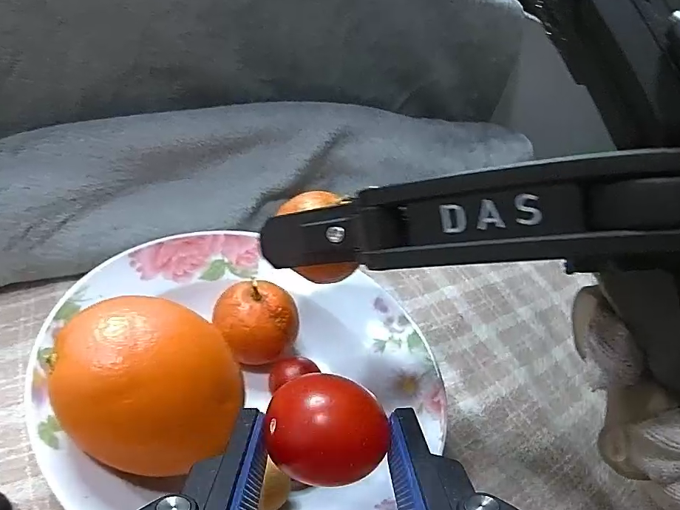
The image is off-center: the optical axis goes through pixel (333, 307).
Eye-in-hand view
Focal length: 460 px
(1) Locate the small tangerine in 3D relative to the camera. Output x, y, z in cm, where the axes are x right, y down, z forward.
Solution: (-3.2, 0.9, 20.1)
